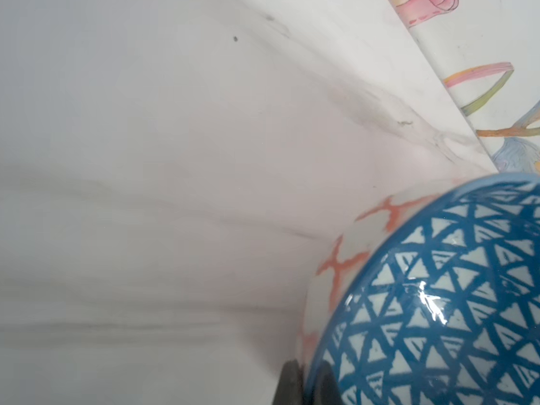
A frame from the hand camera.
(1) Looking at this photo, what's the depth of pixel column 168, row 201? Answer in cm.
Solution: Roughly 12.0 cm.
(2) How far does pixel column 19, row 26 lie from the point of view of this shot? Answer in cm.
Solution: Roughly 10.6 cm.
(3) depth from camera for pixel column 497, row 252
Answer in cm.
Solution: Roughly 12.5 cm.
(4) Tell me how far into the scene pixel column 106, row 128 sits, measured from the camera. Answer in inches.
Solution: Roughly 4.5 in.
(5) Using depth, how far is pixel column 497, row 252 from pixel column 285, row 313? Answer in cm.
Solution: Roughly 9.2 cm.
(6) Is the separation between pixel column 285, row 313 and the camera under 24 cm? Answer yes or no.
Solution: Yes.
